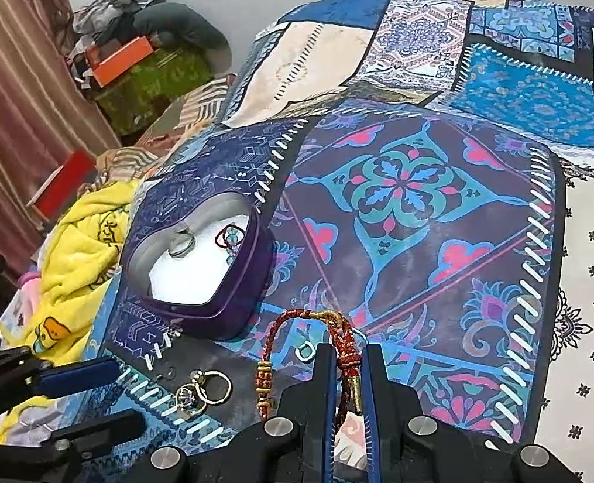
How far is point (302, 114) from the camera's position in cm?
33.4

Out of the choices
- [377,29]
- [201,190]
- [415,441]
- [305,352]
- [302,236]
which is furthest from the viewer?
[377,29]

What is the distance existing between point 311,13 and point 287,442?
0.747m

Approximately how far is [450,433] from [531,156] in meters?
0.221

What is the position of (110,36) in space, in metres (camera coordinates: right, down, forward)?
(-0.851, -0.913, 1.266)

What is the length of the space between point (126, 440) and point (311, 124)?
0.272m

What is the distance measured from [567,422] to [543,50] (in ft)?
1.881

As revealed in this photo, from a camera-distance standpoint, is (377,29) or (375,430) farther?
(377,29)

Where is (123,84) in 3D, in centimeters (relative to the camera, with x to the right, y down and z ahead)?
(-79.5, -70.9, 139.0)

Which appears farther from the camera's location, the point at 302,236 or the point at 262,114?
the point at 262,114

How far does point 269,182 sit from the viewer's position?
0.285m

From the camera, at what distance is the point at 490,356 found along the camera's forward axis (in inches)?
6.16

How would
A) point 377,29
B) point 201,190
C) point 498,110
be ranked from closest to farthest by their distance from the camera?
1. point 201,190
2. point 498,110
3. point 377,29

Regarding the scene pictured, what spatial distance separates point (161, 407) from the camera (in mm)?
183

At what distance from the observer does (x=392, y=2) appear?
58.9cm

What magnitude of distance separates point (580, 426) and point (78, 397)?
32.2cm

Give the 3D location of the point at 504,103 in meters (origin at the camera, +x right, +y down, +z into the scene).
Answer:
(0.265, -0.188, 0.395)

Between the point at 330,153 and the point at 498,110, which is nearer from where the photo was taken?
the point at 330,153

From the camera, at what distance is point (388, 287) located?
198mm

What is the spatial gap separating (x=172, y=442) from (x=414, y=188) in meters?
0.208

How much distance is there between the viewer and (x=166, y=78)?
1.476m

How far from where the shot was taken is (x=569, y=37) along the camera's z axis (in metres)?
0.402

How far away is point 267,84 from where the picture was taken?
1.841 ft
